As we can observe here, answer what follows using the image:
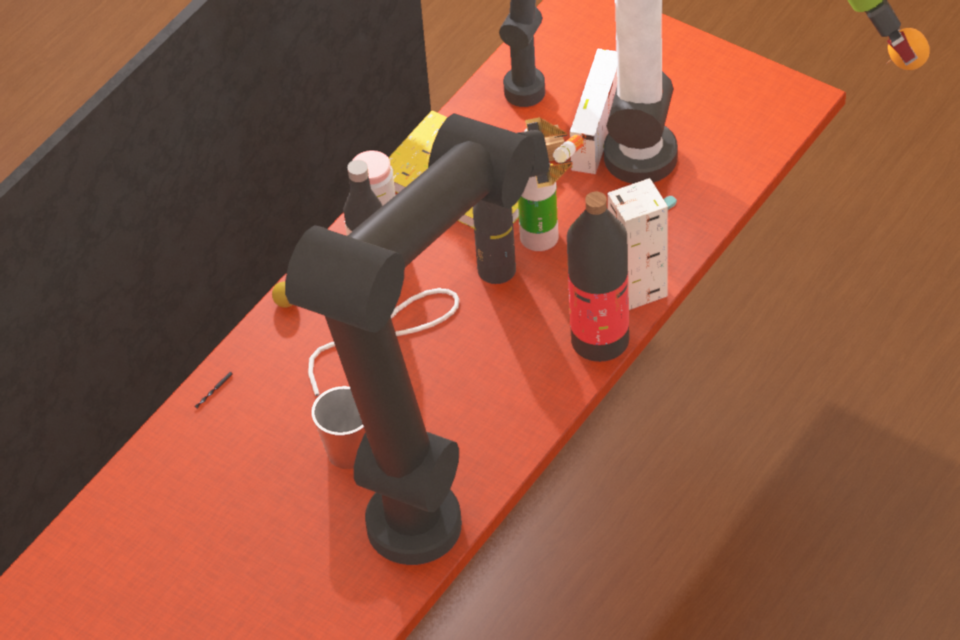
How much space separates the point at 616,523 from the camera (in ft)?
15.662

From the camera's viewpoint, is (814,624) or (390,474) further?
(814,624)

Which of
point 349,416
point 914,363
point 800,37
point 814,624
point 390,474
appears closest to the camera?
point 390,474

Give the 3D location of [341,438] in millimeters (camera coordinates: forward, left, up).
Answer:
(3957, 198, -169)

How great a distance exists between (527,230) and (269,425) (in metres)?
0.511

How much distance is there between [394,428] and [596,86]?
92.5cm

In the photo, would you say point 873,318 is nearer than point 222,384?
No

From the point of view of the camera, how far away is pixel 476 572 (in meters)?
4.723

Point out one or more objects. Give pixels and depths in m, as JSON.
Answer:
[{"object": "bottle", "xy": [598, 282], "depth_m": 3.998}, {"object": "battery", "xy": [568, 148], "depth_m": 4.033}]

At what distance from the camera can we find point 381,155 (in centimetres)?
425.5

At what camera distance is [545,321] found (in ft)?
13.756

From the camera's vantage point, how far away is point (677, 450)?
4.868 metres

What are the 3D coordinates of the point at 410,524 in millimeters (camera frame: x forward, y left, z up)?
(3884, 98, -287)

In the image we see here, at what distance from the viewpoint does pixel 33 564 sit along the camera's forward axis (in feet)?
12.963

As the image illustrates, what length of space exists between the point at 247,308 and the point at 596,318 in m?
1.057

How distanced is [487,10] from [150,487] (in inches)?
73.81

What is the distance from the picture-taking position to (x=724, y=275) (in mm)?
5124

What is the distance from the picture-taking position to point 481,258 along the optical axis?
4213 millimetres
